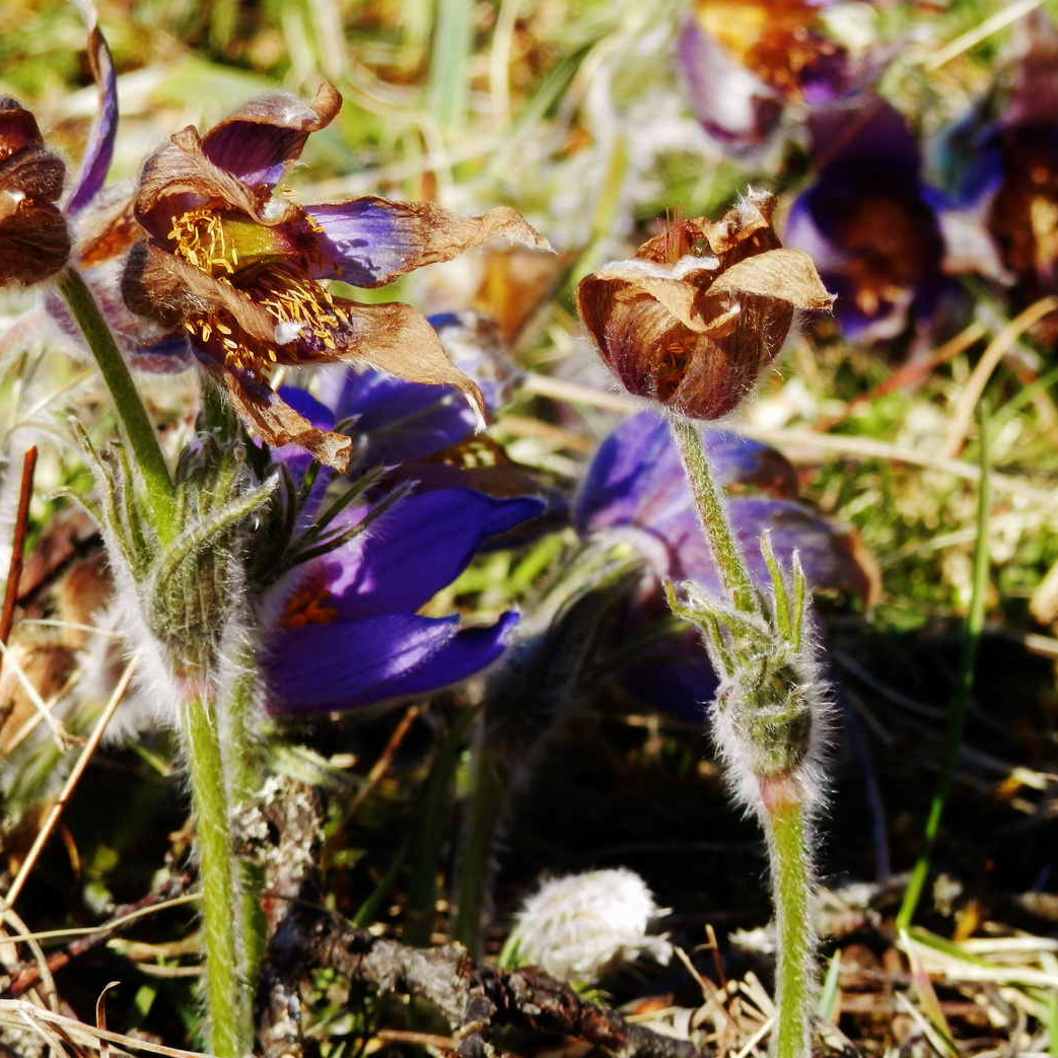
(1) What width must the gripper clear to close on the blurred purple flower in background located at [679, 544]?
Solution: The blurred purple flower in background located at [679, 544] is roughly 3.7cm across.
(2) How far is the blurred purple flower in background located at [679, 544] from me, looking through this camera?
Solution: In this image, the depth of the blurred purple flower in background located at [679, 544] is roughly 26.0cm.
